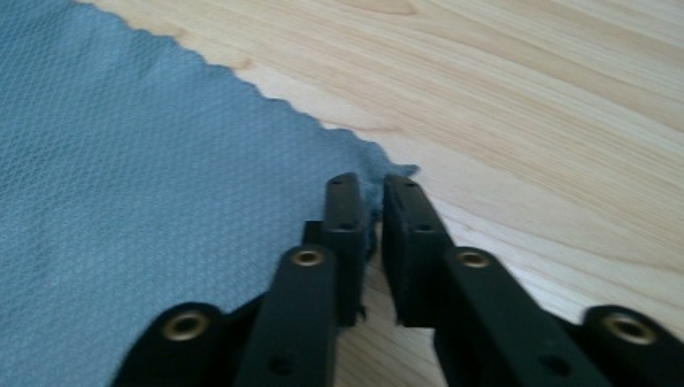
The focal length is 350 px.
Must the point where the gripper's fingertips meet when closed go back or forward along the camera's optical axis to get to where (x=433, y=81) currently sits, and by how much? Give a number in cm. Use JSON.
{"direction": "forward", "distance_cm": 2.8}

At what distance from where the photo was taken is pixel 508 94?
14.0 centimetres

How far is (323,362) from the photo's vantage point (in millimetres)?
49

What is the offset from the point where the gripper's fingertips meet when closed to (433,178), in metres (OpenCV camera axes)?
(0.023, -0.014, 0.010)

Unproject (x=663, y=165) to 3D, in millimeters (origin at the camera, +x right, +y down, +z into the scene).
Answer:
(120, -11, 129)

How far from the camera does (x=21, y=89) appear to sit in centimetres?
11.8

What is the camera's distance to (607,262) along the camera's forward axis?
0.372 feet

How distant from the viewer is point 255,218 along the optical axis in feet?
0.324

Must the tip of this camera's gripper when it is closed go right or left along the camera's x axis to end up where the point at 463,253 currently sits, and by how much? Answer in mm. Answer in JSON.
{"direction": "right", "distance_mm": 17}

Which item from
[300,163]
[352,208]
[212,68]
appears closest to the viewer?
[352,208]

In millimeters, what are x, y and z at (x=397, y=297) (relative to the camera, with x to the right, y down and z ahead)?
(13, 24, 81)

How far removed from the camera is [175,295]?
90mm

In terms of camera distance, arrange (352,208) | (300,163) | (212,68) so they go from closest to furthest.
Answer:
(352,208), (300,163), (212,68)

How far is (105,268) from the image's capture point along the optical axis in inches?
3.64

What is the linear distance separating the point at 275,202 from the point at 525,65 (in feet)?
0.397

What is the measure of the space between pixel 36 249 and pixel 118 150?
0.112ft

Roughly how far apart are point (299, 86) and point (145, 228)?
2.96 inches

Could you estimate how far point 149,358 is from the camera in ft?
0.172

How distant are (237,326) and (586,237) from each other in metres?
0.114

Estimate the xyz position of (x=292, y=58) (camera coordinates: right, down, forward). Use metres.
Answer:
(-0.019, -0.055, 0.141)

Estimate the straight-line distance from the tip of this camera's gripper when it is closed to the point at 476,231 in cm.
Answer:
3.6

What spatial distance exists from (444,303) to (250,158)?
0.069m

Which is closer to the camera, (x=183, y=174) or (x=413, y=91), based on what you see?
(x=183, y=174)

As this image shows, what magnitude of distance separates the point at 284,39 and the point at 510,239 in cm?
11.6

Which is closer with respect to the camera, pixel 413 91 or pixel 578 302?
pixel 578 302

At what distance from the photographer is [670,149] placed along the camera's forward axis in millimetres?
133
